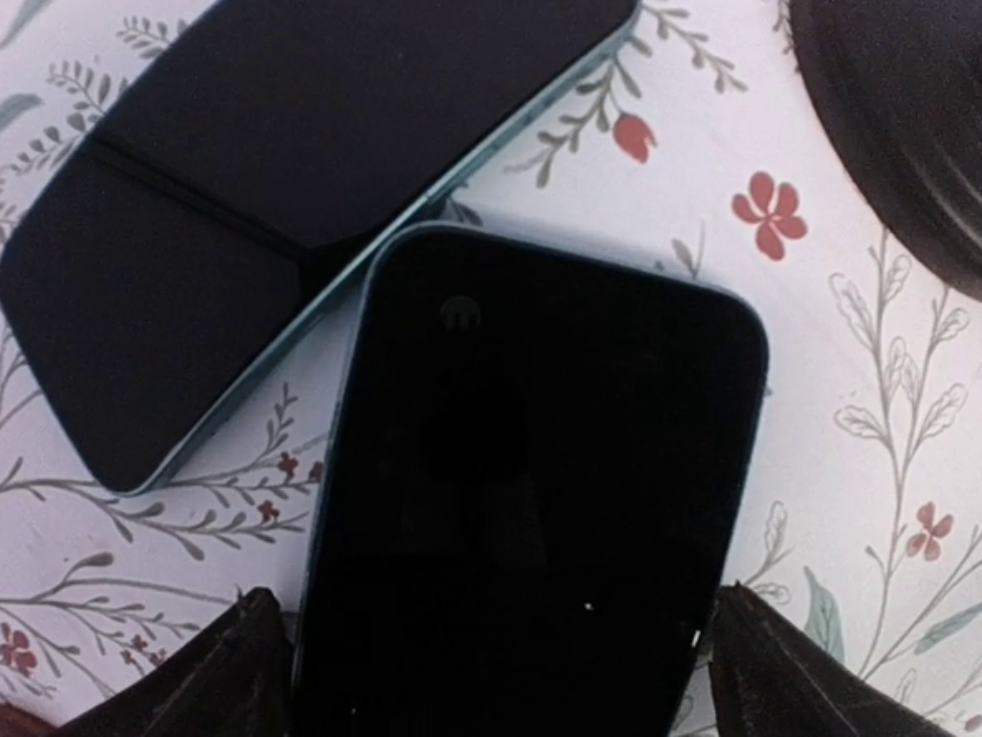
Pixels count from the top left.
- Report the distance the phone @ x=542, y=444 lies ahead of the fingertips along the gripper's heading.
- 11 mm.
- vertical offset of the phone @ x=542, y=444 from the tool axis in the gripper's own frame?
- Up by 33 mm.
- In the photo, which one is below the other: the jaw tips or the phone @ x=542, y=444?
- The jaw tips.
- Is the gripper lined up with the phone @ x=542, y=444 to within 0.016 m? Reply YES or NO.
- NO.
